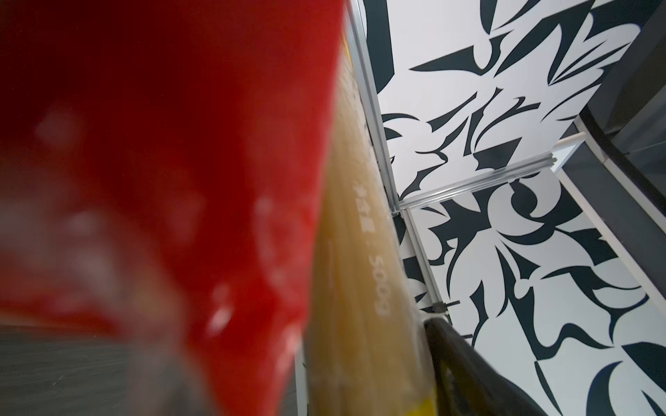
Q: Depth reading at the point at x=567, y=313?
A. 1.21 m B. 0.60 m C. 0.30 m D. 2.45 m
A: B. 0.60 m
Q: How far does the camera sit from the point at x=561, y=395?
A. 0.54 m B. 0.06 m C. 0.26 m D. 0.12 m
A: A. 0.54 m
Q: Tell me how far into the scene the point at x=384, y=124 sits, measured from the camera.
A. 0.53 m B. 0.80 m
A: A. 0.53 m
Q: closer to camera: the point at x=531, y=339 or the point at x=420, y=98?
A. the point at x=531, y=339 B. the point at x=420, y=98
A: B. the point at x=420, y=98
